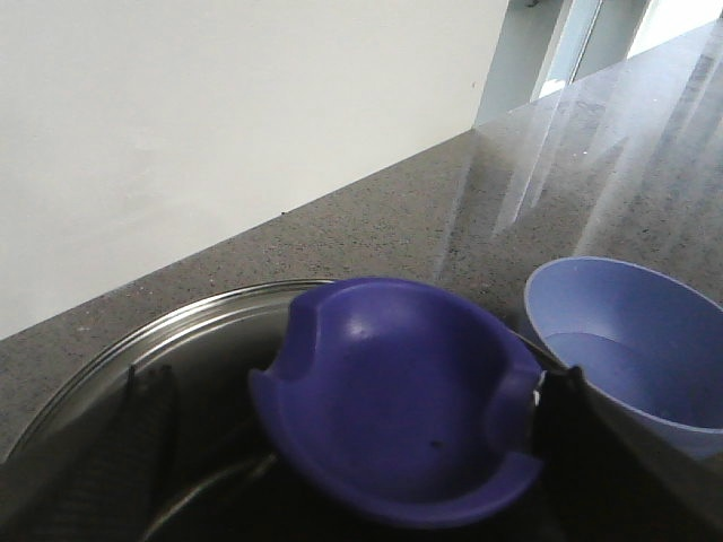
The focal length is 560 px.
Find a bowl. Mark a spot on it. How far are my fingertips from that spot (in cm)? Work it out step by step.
Where the fingertips would meet: at (360, 406), depth ≈ 11.6 cm
Bowl: at (392, 398), depth ≈ 12.3 cm
Ahead = object depth − fingertip depth = 12.3 − 11.6 = 0.7 cm
Right of the fingertips ≈ 0.7 cm
Down from the fingertips ≈ 0.0 cm
Straight-line distance = √(ahead² + right² + down²) = √(0.7² + 0.7² + 0.0²) = 1.0 cm
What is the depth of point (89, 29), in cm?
29.7
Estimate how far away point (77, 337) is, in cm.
34.7
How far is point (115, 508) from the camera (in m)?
0.09
